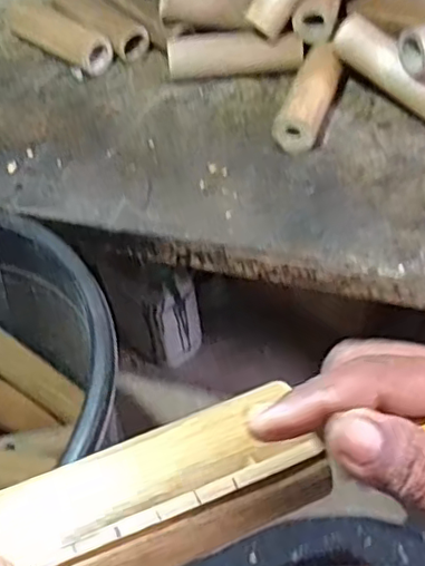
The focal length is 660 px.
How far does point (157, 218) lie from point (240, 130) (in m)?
0.181

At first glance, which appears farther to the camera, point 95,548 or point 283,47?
point 283,47

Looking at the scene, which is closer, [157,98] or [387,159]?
[387,159]

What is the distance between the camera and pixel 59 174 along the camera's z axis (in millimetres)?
819

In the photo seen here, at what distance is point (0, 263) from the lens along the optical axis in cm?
82.2

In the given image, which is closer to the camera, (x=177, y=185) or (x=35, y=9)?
(x=177, y=185)

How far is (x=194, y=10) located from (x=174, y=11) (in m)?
0.028

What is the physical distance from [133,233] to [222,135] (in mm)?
193

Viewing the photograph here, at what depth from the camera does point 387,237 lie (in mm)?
714

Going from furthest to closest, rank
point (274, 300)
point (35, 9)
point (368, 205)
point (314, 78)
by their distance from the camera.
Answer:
point (274, 300) → point (35, 9) → point (314, 78) → point (368, 205)

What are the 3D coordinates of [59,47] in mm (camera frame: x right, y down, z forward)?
(-216, -334, 938)

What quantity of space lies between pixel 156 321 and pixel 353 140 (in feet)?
1.522

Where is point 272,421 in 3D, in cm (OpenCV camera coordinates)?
(2.0, 4.6, 22.1)

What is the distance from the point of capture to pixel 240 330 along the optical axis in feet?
4.067

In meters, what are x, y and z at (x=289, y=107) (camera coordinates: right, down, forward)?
(0.093, -0.212, 0.799)

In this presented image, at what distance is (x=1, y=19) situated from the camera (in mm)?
1054

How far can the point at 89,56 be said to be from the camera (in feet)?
3.041

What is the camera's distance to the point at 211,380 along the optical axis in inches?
48.82

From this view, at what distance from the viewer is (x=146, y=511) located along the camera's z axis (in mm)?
269

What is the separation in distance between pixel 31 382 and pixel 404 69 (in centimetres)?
64.8

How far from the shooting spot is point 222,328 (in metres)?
1.235

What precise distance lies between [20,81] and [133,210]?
1.073ft

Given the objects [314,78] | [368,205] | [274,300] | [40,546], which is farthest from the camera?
[274,300]
